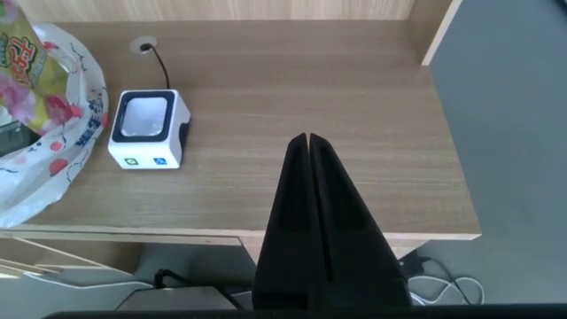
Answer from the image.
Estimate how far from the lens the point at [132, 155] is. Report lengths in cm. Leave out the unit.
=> 41.1
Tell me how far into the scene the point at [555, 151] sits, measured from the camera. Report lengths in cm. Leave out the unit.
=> 133.2
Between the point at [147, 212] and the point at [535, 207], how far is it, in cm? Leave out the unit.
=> 145.9
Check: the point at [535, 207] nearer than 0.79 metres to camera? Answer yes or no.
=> No
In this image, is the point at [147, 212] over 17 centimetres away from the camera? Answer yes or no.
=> Yes
